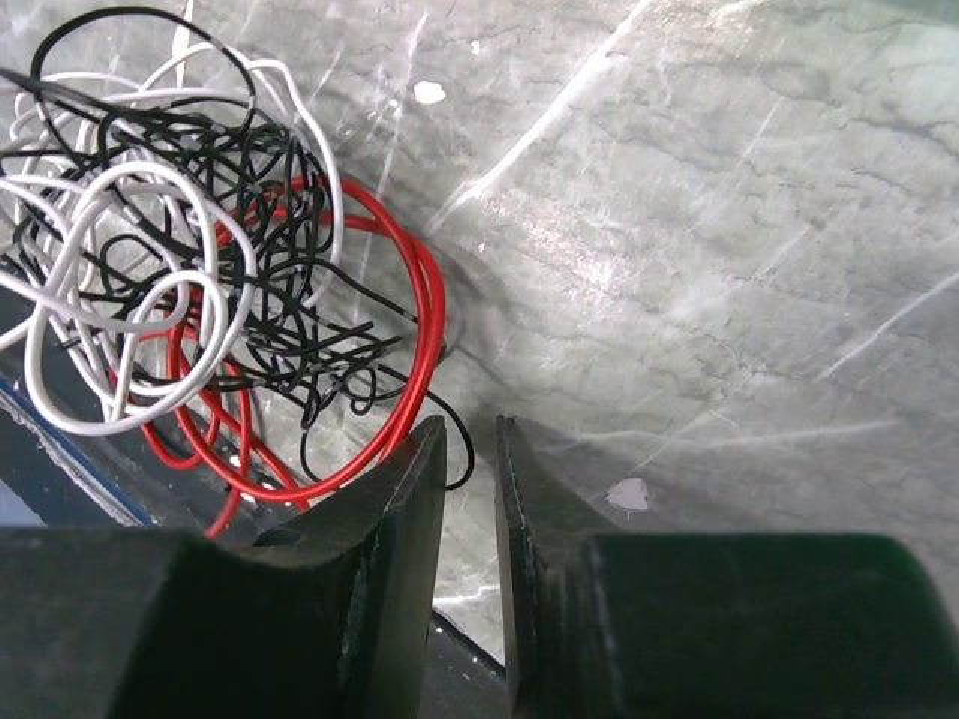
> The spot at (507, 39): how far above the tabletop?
0.0 cm
